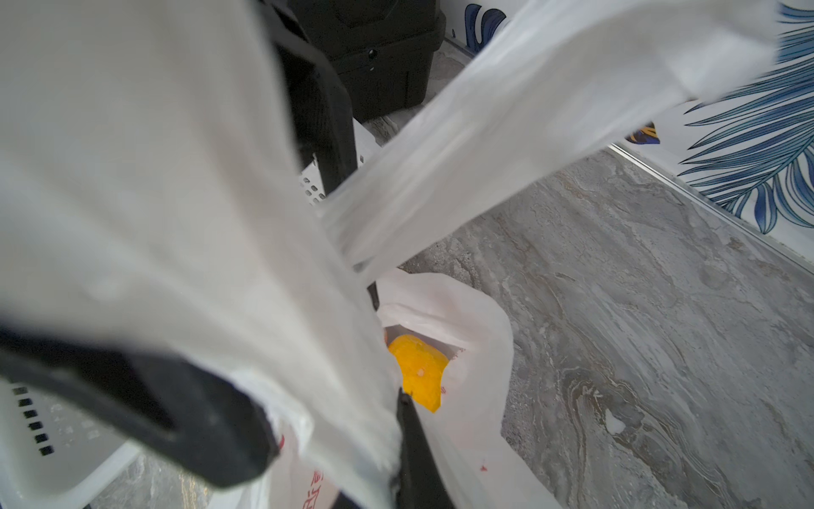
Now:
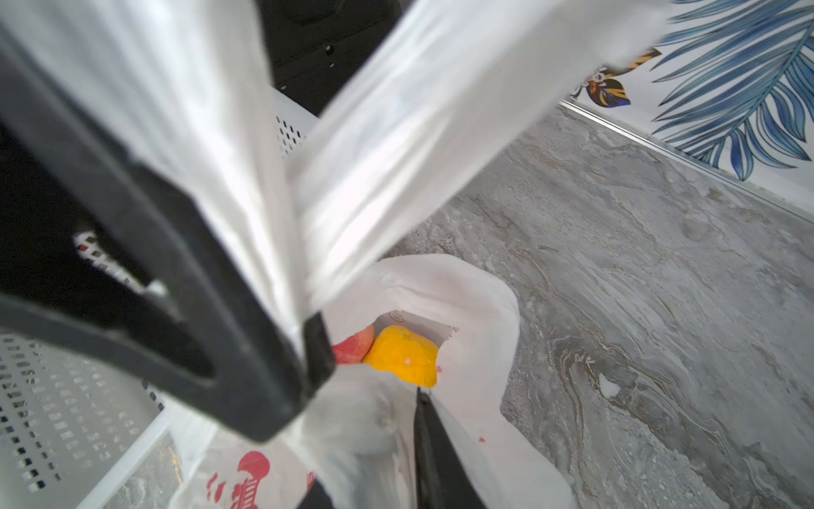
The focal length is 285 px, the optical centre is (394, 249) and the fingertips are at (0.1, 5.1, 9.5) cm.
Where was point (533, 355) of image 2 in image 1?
[542, 381]
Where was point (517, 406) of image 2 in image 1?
[521, 431]
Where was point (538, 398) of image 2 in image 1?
[542, 425]
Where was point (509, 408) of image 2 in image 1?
[513, 431]
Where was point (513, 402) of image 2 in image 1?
[517, 426]
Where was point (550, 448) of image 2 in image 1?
[550, 477]
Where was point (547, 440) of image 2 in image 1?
[548, 469]
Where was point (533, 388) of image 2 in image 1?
[538, 414]
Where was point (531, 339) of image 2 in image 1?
[541, 366]
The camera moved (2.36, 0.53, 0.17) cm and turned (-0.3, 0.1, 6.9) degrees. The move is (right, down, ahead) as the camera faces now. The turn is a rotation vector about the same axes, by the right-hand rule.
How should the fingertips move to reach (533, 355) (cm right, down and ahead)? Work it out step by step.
In image 1: (542, 381)
Lens distortion: small, but non-square pixels can throw off triangulation
Estimated depth ~ 30.6 cm
Right of the camera ~ 15.0 cm
Down from the camera ~ 10.6 cm
From the fingertips = (right, down, depth) - fingertips = (15.0, 10.6, 30.6) - (0.1, 5.1, 9.5) = (14.9, 5.5, 21.1) cm
Is that point where the fingertips would close? no
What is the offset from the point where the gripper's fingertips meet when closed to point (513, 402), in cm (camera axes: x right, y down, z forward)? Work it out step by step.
In image 1: (517, 426)
Lens distortion: small
Corrected for the turn = (517, 426) rotated by (0.3, -0.1, -6.9) degrees = (536, 408)
Shift in x = 536 - 513 = 23 px
Pixels from centre = 536 - 394 = 142 px
Depth = (focal length * move right - pixels from centre * move ahead) / shift = (285 * 2.36 - 142 * 0.17) / 23 = (672.6 - 24.14) / 23 = 648.46 / 23 = 28.2 cm
Right of the camera ~ 11.8 cm
Down from the camera ~ 14.2 cm
From the fingertips = (right, down, depth) - fingertips = (11.8, 14.2, 28.2) - (0.1, 5.1, 9.5) = (11.7, 9.1, 18.7) cm
Is that point where the fingertips would close? no
